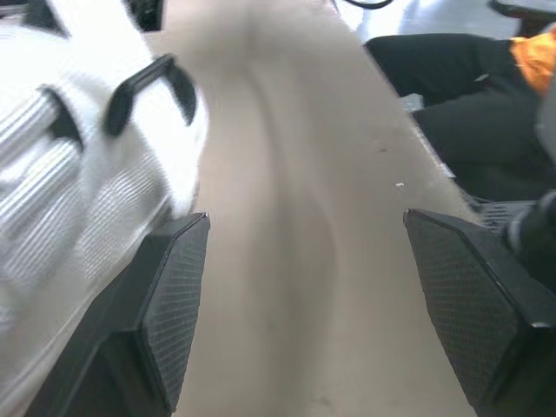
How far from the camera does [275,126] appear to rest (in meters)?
0.18

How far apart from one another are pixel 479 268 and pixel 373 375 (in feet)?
0.19

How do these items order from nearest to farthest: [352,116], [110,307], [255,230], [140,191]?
1. [110,307]
2. [140,191]
3. [255,230]
4. [352,116]

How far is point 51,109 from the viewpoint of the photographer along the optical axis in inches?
2.68

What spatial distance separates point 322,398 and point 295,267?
0.04 m

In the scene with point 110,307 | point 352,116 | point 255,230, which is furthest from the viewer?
point 352,116

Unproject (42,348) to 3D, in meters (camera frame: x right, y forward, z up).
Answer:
(-0.056, 0.079, -0.033)

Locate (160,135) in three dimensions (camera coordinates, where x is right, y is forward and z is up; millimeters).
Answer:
(-34, 96, 20)

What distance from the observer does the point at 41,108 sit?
0.07 meters

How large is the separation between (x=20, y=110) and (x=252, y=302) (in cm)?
8.5

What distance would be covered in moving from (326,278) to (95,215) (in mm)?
82

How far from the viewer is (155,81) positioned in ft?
0.31

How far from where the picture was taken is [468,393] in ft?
0.23

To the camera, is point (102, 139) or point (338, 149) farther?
point (338, 149)

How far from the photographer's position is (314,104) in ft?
0.67

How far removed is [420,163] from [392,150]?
0.054ft

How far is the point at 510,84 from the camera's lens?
82.3 cm

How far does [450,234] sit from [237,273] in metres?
0.07

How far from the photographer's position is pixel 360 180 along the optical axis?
0.548 feet

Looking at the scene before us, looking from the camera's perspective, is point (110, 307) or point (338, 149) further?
point (338, 149)

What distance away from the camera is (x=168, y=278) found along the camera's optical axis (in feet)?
0.23

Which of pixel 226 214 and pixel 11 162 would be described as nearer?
pixel 11 162

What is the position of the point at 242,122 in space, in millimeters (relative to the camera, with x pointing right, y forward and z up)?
(-21, 183, 45)
